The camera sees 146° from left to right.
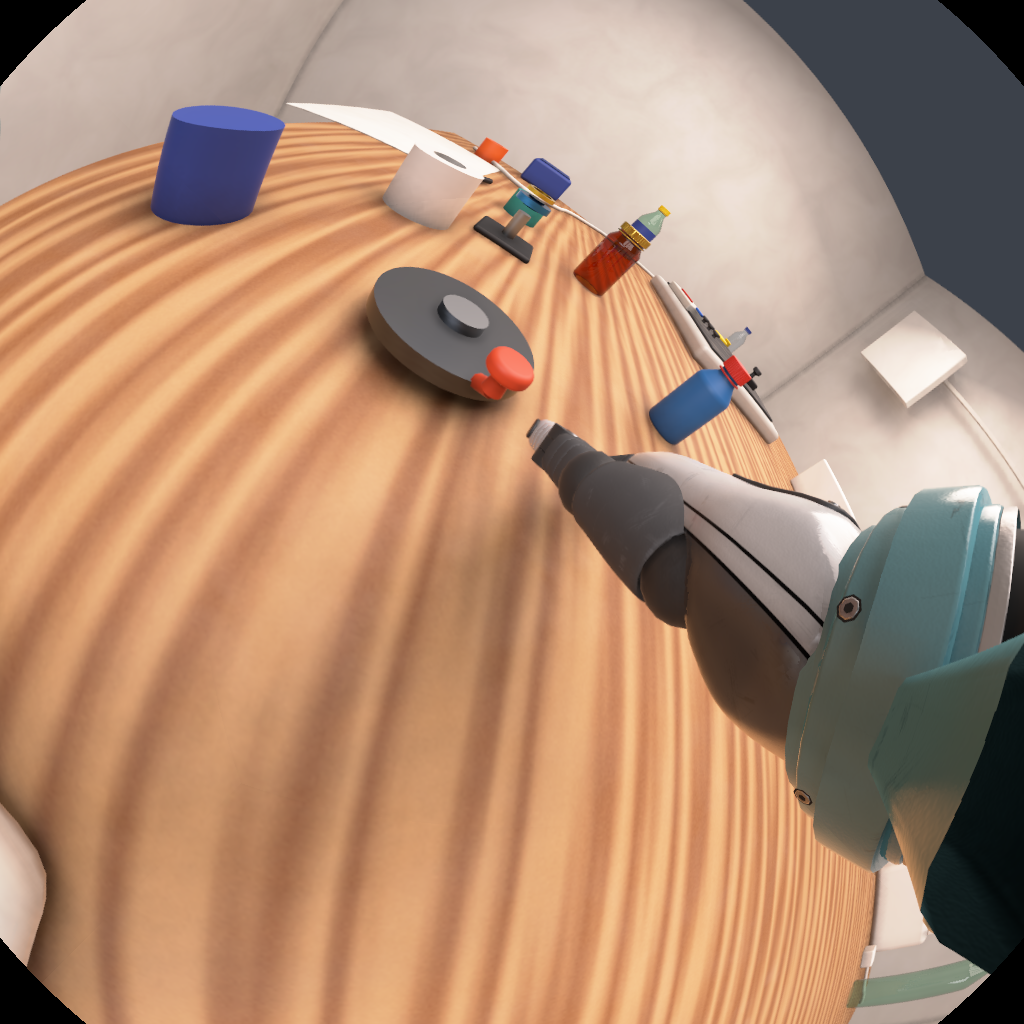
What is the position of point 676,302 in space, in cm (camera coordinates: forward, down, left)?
(103.3, -63.5, -49.8)

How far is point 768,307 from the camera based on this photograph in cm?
211.0

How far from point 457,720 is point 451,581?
6.0 cm

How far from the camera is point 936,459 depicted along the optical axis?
131.1cm

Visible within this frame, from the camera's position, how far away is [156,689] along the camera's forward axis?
0.082 meters

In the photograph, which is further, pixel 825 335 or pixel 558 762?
pixel 825 335

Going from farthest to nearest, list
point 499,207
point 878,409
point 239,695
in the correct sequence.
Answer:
point 878,409, point 499,207, point 239,695

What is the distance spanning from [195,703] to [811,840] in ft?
1.865

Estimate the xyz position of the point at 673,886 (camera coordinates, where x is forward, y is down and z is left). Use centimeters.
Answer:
(14.7, 21.8, -9.4)

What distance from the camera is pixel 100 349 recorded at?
0.342 feet

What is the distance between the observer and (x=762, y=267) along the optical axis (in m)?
1.908

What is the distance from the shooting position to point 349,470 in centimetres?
16.8

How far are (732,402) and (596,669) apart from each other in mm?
1011

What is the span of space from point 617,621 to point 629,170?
2522 millimetres

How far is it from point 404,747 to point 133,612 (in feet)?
0.350

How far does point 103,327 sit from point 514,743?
0.278 meters

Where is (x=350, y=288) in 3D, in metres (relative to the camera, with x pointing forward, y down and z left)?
(0.229, -0.152, 0.110)

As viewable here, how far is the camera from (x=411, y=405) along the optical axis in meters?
0.211

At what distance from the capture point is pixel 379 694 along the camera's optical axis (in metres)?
0.130

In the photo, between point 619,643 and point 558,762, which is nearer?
point 558,762

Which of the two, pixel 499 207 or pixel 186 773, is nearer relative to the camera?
pixel 186 773

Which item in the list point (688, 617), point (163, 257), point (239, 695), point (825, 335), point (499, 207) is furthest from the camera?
point (825, 335)

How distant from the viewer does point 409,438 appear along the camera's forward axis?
0.199 m
